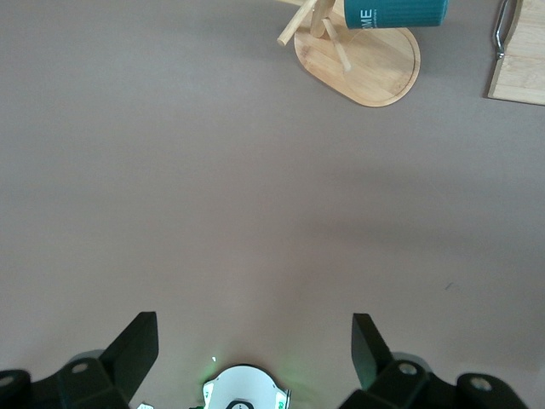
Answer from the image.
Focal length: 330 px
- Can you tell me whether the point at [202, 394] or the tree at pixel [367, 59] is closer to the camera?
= tree at pixel [367, 59]
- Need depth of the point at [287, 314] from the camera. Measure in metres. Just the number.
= 0.694
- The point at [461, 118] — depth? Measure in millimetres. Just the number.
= 576
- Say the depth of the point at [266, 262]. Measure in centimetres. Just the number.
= 66.4
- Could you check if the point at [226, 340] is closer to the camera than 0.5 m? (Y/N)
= N
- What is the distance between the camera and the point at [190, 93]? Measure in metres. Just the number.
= 0.585
